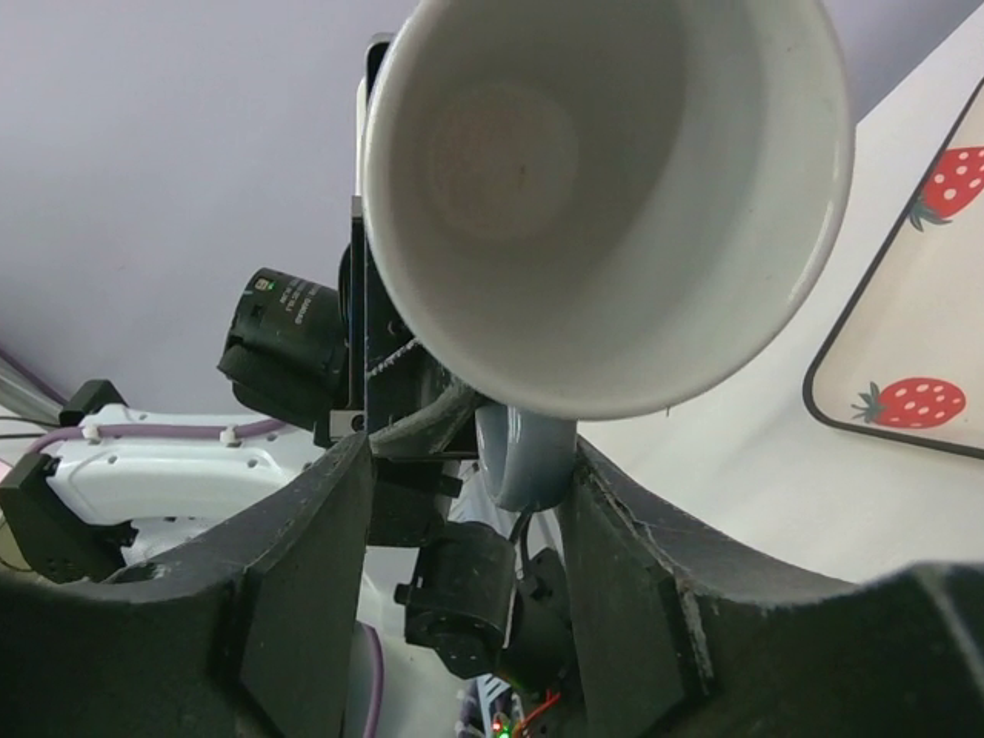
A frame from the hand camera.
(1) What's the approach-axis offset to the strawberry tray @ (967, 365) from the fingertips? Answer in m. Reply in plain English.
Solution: For the fingertips to be even with the strawberry tray, the arm must advance 0.17 m.
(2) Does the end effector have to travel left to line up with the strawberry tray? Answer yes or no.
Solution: no
